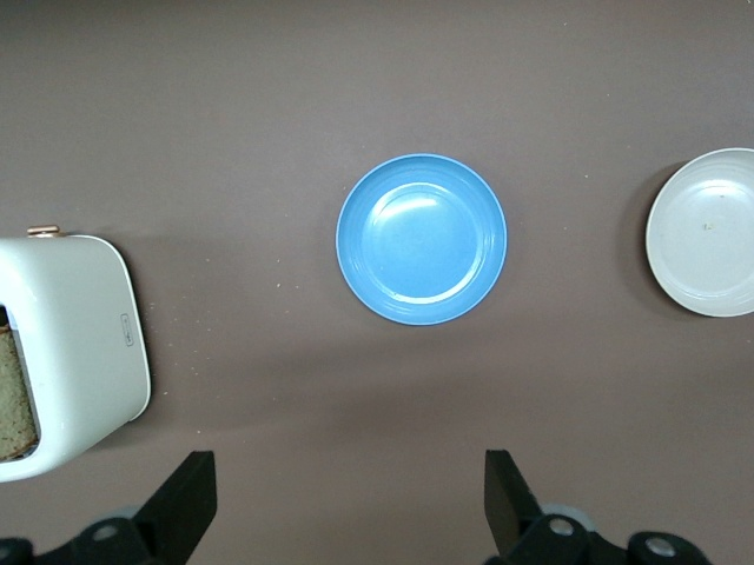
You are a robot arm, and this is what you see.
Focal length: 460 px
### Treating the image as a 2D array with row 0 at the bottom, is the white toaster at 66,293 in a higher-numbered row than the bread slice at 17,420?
Yes.

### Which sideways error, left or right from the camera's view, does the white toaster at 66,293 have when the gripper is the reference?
Left.

